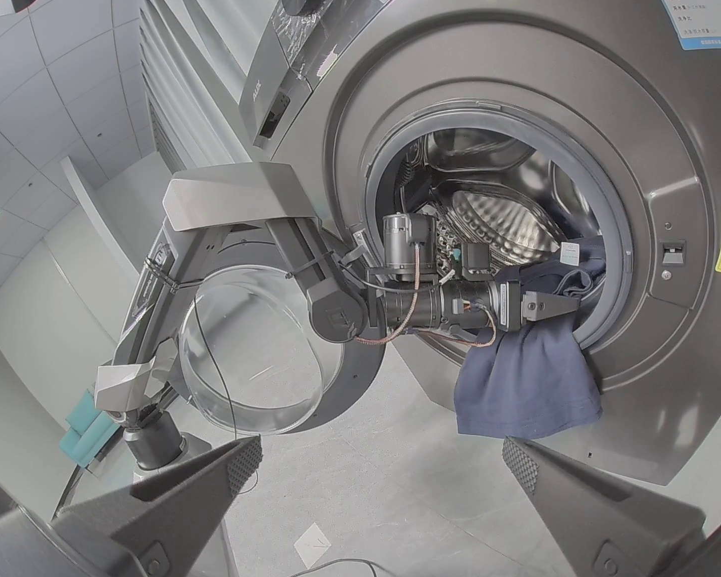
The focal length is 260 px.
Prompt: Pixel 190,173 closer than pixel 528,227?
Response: yes

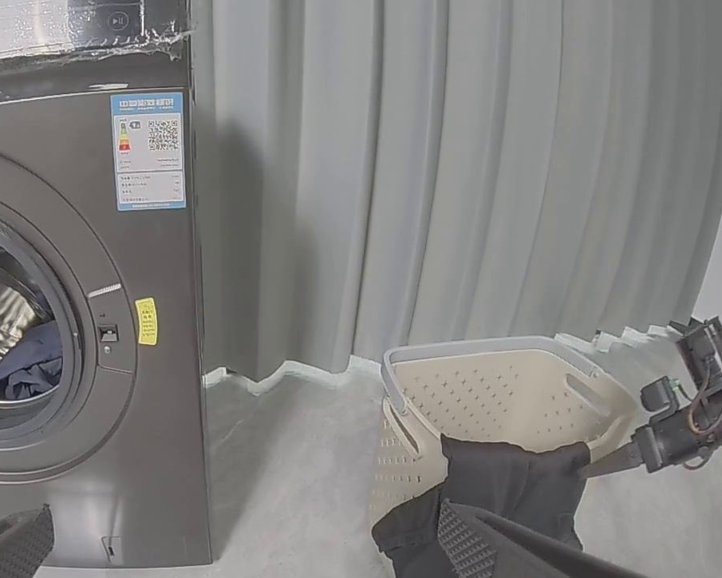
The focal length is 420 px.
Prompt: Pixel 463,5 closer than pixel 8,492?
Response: no

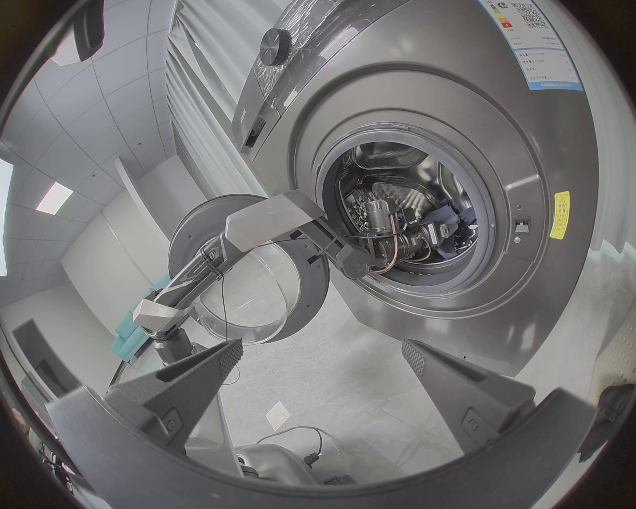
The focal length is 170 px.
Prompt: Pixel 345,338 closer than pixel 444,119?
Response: no

